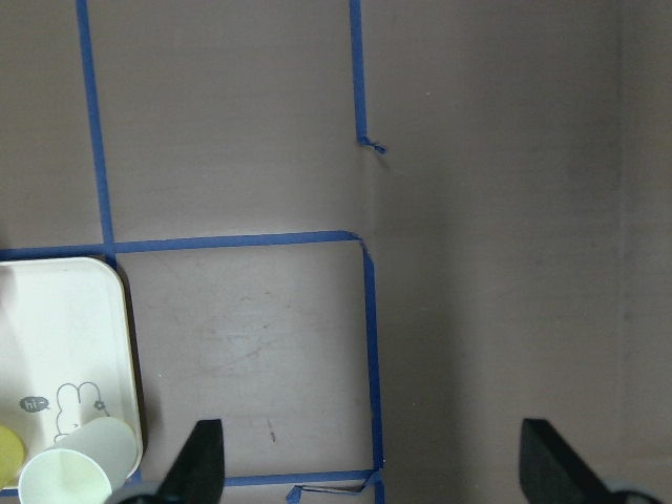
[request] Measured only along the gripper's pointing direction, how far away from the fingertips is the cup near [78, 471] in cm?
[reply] 28.4
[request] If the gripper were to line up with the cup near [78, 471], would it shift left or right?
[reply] left
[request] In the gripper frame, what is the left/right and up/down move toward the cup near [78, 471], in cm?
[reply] 26.4 to the left, then 18.5 down
